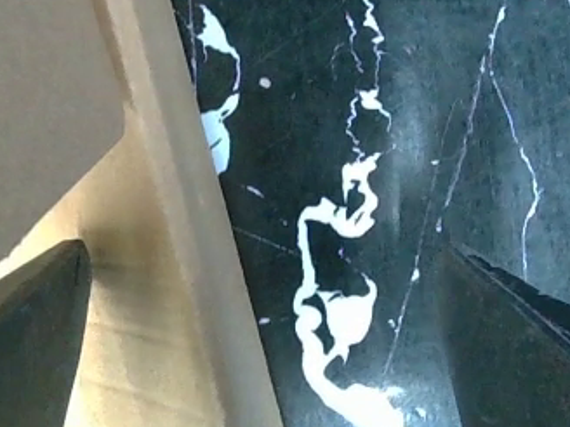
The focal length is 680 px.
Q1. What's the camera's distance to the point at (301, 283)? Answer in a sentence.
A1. As far as I can tell, the point at (301, 283) is 0.190 m from the camera.

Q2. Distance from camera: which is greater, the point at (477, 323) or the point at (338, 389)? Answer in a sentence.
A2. Checking the point at (477, 323) against the point at (338, 389), the farther from the camera turns out to be the point at (338, 389).

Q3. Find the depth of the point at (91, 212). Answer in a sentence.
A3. As far as I can tell, the point at (91, 212) is 0.148 m from the camera.

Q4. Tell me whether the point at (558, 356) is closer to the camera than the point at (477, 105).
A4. Yes

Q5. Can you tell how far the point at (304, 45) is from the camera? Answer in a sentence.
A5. The camera is separated from the point at (304, 45) by 0.179 m.

